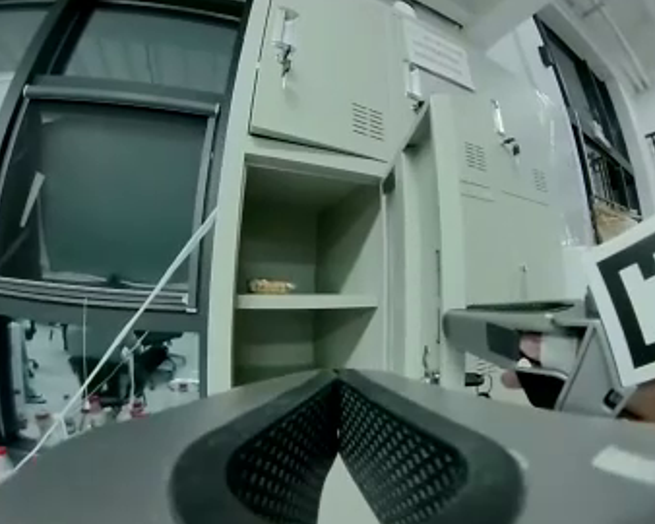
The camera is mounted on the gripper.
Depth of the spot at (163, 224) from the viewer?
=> 105.5 centimeters.
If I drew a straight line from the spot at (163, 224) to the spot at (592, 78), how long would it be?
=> 618.0 centimeters.
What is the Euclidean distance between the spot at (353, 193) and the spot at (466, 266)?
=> 28.6 centimeters.
